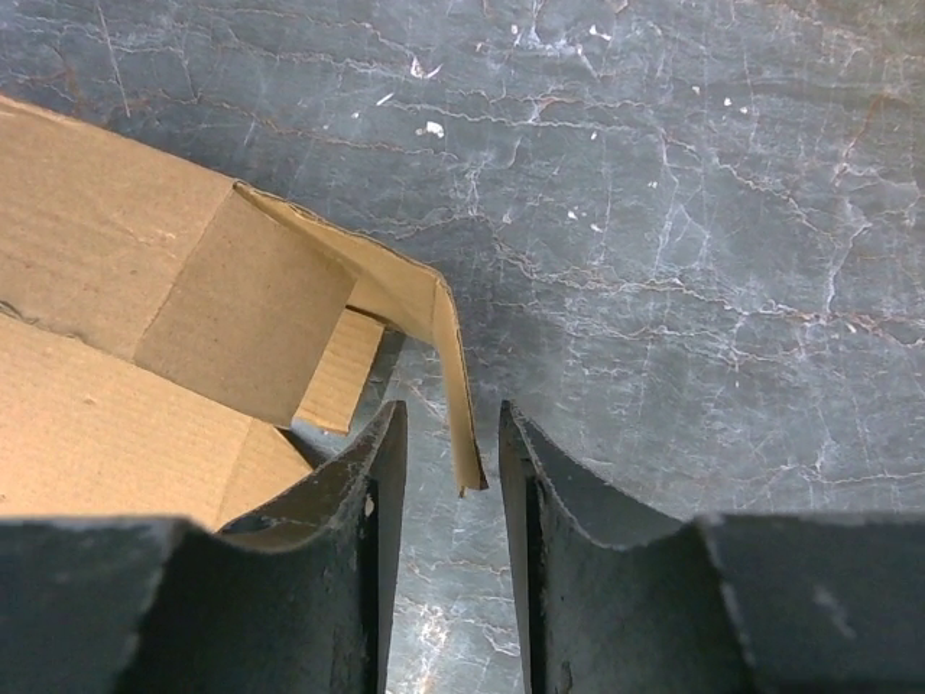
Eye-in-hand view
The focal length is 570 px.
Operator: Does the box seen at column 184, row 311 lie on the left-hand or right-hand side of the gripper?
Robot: In the photo, the box seen at column 184, row 311 is found to the left of the gripper.
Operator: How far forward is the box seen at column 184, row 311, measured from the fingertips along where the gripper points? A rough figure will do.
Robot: The approach depth from the fingertips to the box seen at column 184, row 311 is about 5 mm.
